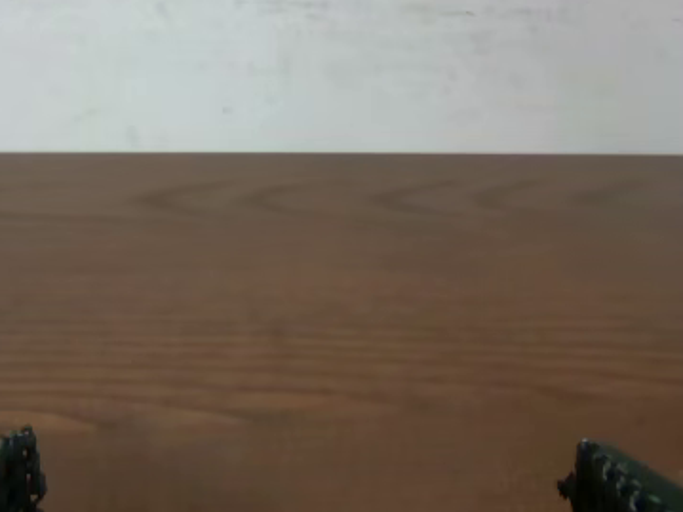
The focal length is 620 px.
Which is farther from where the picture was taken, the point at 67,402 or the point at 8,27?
the point at 8,27

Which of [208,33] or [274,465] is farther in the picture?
[208,33]

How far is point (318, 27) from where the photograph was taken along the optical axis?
569mm

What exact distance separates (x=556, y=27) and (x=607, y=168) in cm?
15.6

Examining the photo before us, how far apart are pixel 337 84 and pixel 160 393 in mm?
371

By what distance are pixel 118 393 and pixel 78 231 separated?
0.184 m

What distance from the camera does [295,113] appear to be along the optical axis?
23.86 inches

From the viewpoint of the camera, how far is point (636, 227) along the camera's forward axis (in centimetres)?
54.9

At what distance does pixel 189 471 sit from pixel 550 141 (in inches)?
21.03

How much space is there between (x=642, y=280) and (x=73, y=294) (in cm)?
40.8

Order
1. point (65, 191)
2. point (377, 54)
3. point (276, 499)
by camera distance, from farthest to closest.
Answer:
1. point (377, 54)
2. point (65, 191)
3. point (276, 499)

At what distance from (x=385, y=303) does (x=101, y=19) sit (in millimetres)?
355

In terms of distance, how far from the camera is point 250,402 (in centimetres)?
33.2

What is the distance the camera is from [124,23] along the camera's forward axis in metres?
0.536

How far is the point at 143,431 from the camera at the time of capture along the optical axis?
0.309 m

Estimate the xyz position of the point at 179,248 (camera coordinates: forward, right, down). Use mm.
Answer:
(457, -121, -6)

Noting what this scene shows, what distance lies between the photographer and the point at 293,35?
568 millimetres

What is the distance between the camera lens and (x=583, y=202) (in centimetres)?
58.2

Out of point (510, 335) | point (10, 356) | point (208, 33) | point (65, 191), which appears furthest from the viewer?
point (208, 33)

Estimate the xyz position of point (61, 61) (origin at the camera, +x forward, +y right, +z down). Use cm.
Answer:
(54.2, -25.1, -17.4)

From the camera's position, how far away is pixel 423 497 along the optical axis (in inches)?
11.49

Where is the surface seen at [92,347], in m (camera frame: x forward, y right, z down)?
(0.358, -0.147, 0.054)
